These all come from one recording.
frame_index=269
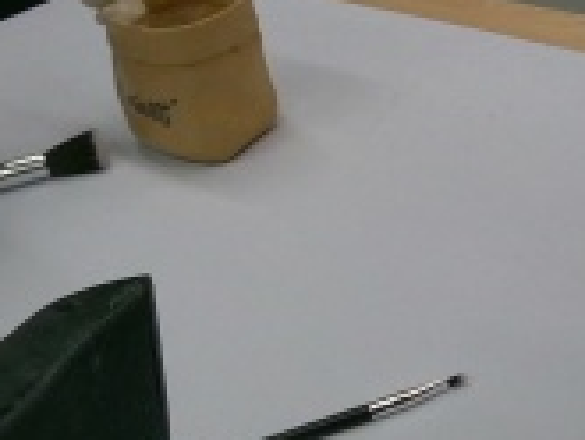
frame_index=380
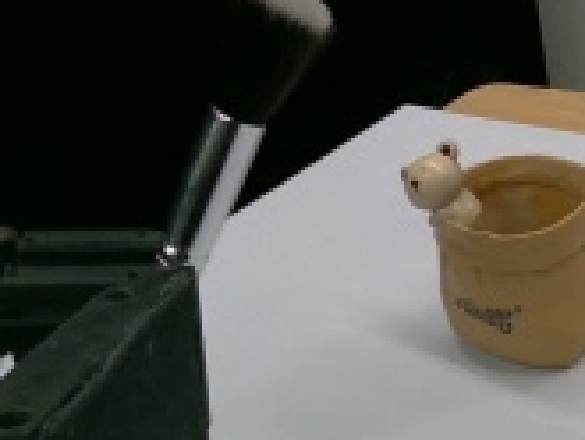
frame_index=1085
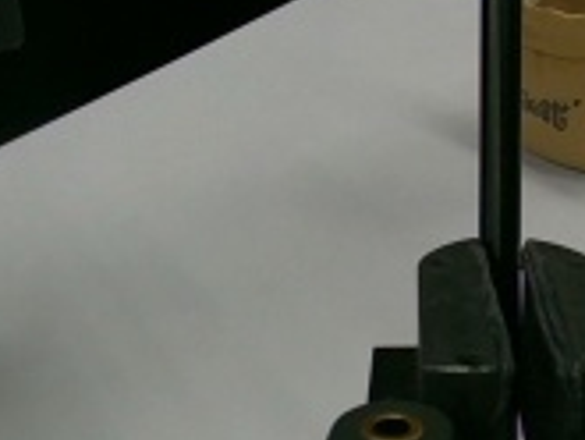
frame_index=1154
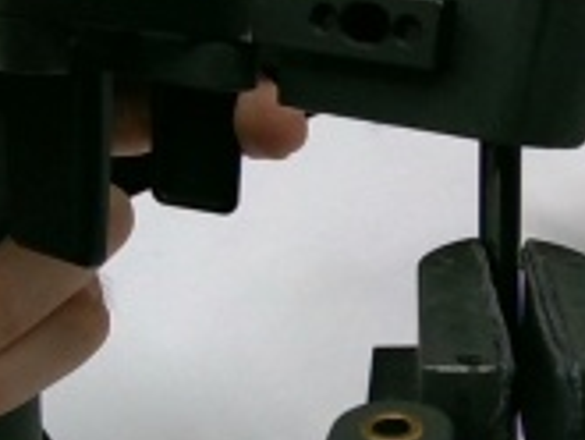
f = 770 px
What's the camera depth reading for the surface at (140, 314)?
I'd estimate 40.6 cm.
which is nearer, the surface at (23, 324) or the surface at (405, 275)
Looks like the surface at (23, 324).
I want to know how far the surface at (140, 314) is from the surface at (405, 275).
The distance is about 13.7 cm.
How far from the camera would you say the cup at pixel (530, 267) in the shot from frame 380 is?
31.1 cm from the camera.
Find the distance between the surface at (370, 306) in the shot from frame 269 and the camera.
It's roughly 31.3 cm from the lens.
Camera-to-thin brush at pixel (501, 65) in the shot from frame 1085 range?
Depth: 8.7 cm.
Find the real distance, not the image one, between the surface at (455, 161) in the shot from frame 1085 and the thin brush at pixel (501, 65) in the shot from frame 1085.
Just about 27.8 cm.
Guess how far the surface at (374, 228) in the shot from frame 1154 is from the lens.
40.9 cm from the camera.
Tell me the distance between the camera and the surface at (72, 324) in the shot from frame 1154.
It's roughly 16.8 cm from the lens.
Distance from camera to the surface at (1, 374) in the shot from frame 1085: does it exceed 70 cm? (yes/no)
No
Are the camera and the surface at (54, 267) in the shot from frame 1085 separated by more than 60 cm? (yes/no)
No
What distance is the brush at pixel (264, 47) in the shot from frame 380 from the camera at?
Around 17.7 cm.
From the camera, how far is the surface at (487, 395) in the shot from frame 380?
34.2 cm or so.
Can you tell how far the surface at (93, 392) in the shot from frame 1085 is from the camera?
About 31.8 cm.
